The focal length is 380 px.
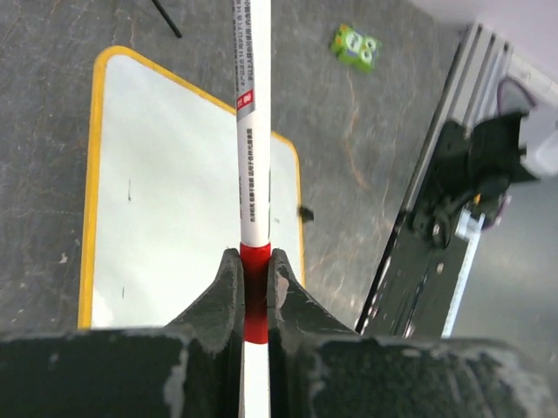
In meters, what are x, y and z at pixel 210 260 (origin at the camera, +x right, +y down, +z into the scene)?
(-0.053, 0.040, 0.290)

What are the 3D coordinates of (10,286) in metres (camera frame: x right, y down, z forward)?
(-0.278, 0.080, 0.376)

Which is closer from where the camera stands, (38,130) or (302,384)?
(302,384)

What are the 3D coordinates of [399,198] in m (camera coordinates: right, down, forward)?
(0.173, -0.016, 0.548)

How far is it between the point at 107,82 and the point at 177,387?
0.26 meters

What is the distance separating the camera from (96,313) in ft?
0.73

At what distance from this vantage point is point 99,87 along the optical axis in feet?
0.80

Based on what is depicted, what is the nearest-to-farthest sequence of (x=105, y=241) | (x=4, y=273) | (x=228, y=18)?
(x=105, y=241) < (x=4, y=273) < (x=228, y=18)

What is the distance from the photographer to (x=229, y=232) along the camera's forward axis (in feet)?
1.03

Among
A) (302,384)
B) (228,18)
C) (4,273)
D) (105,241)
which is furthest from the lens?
(228,18)

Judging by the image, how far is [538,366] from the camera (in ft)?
1.84

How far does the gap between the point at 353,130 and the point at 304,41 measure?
0.15 meters

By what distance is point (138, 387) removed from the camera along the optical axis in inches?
1.25

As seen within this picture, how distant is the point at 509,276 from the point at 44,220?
636mm

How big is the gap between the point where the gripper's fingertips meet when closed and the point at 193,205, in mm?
155

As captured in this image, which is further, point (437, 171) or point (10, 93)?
point (437, 171)

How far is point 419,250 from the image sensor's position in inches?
21.21

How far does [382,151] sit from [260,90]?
47.6cm

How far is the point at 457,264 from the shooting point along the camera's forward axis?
1.814 feet

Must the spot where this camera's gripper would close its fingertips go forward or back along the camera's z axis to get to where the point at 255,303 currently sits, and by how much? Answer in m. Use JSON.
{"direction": "back", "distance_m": 0.056}

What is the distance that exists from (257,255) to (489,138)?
0.43 meters

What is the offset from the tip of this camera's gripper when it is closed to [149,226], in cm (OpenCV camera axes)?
(-8.2, -0.7, 11.1)

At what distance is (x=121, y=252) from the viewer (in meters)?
0.24

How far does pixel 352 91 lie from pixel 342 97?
0.070 feet

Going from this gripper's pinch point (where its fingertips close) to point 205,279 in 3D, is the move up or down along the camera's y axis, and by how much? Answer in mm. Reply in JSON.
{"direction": "down", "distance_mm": 34}

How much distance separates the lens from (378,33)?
597 mm

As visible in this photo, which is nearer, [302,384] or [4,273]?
[302,384]
